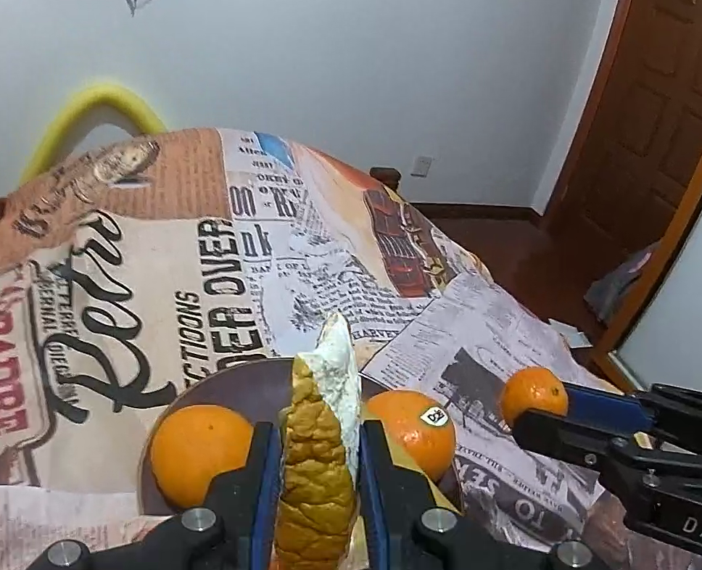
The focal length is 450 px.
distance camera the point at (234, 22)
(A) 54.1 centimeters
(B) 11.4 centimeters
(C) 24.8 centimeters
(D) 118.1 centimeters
(D)
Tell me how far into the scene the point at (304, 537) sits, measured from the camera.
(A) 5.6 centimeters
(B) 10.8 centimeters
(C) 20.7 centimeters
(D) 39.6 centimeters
(B)
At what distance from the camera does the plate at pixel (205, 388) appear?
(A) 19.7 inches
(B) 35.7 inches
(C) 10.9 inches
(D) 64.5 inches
(C)
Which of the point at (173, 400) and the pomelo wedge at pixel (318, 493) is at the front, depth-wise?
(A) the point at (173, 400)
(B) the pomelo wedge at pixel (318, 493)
(B)
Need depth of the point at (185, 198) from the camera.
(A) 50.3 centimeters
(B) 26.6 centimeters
(A)
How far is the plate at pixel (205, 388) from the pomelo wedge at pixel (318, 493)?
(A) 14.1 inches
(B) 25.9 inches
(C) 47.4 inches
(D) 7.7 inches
(D)
